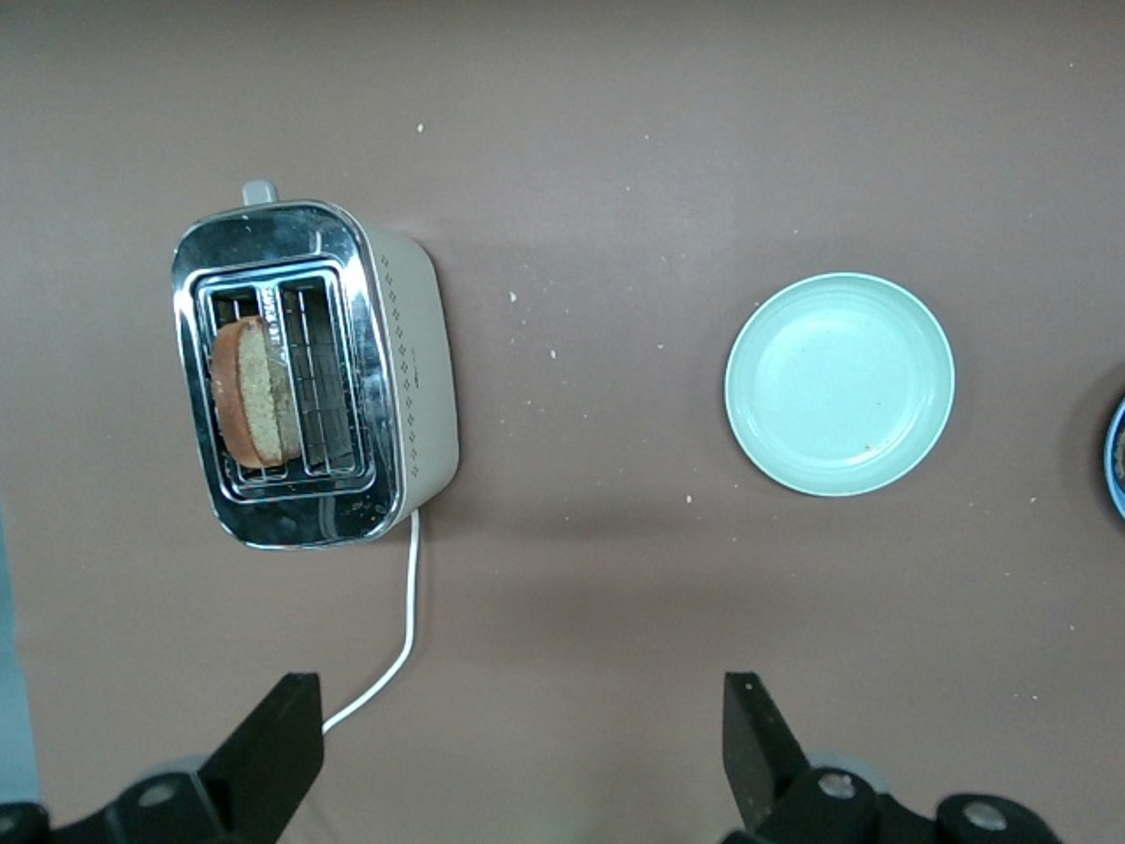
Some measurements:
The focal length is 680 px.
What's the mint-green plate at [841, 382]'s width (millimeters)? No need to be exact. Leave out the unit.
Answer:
199
